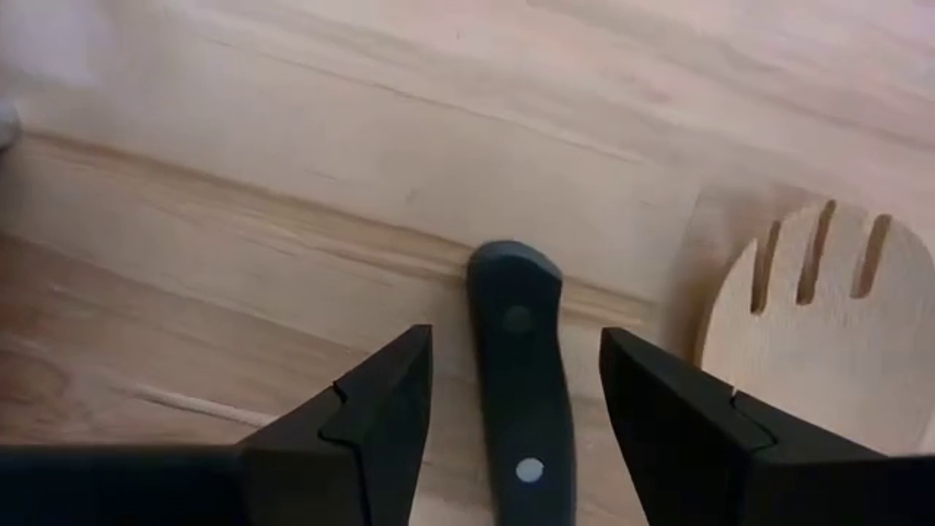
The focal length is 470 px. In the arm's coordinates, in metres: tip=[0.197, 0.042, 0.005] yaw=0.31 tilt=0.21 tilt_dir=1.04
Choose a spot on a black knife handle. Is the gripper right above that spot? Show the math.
Black knife handle: pixel (517, 371)
Where the gripper would land: (508, 341)
Gap right in the image ~ 0.002 m
Gap up in the image ~ -0.008 m
Image right, in the arm's axes = (cos(yaw), sin(yaw)) = (cos(0.31), sin(0.31)) = (0.952, 0.305)
Image up, in the arm's axes = (-sin(yaw), cos(yaw)) = (-0.305, 0.952)
Move = gap right * image right + gap up * image up = 0.002 * (0.952, 0.305) + (-0.008) * (-0.305, 0.952) = (0.004, -0.007) m
New position = tip + move = (0.197, 0.042) + (0.004, -0.007) = (0.201, 0.035) m
Length of the move = sqrt(0.004**2 + (-0.007)**2) = 0.008 m
Lined up (within 0.02 m)? 0.008 < 0.02, so yes
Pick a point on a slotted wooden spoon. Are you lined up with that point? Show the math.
Slotted wooden spoon: pixel (811, 316)
Where the gripper would land: (508, 341)
Gap right in the image ~ 0.084 m
Gap up in the image ~ 0.003 m
Image right, in the arm's axes = (cos(yaw), sin(yaw)) = (cos(0.31), sin(0.31)) = (0.952, 0.305)
Image up, in the arm's axes = (-sin(yaw), cos(yaw)) = (-0.305, 0.952)
Move = gap right * image right + gap up * image up = 0.084 * (0.952, 0.305) + 0.003 * (-0.305, 0.952) = (0.079, 0.028) m
New position = tip + move = (0.197, 0.042) + (0.079, 0.028) = (0.276, 0.070) m
Length of the move = sqrt(0.079**2 + 0.028**2) = 0.084 m
Lined up (within 0.02 m)? 0.084 >= 0.02, so no
